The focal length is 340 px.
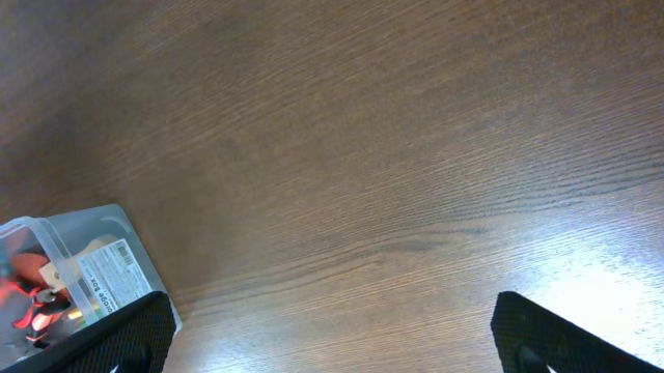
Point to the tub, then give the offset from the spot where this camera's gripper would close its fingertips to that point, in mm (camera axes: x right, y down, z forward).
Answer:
(99, 233), offset (-227, 13, 234)

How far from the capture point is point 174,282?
0.383m

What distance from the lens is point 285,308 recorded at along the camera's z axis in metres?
0.356

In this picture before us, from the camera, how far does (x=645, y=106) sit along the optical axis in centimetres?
25.2

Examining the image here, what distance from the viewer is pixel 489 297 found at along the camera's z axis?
1.005 feet

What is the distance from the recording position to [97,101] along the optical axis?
362 millimetres

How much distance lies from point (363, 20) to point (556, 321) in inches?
10.79

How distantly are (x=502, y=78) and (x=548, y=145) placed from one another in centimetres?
6.6

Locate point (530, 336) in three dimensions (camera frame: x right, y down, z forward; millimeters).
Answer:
(46, 35, 76)

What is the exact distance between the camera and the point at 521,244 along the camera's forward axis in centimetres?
29.1

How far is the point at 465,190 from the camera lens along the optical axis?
0.961 ft

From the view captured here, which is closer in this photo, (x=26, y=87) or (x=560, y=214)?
(x=560, y=214)

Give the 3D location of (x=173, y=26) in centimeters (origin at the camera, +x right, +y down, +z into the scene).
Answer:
(-15.1, -15.5, 32.5)

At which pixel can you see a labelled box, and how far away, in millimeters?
(99, 271), 311 millimeters

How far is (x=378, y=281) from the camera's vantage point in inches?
12.89

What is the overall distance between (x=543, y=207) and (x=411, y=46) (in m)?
0.175

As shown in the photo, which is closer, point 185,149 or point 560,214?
point 560,214

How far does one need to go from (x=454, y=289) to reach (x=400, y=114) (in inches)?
6.65

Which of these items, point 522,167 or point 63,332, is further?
point 63,332
